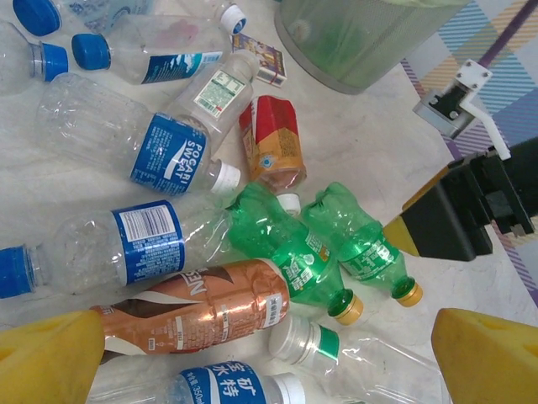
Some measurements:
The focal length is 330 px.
Query: If I push the green bottle at column 350, row 231 from its right side, will it move toward the centre or away from the centre of the photo?
Options: toward the centre | away from the centre
Result: toward the centre
Query: Which direction, left or right, do you sweep the green bottle at column 350, row 231 to get it closer to the gripper, as the camera sees it?
Options: right | left
Result: left
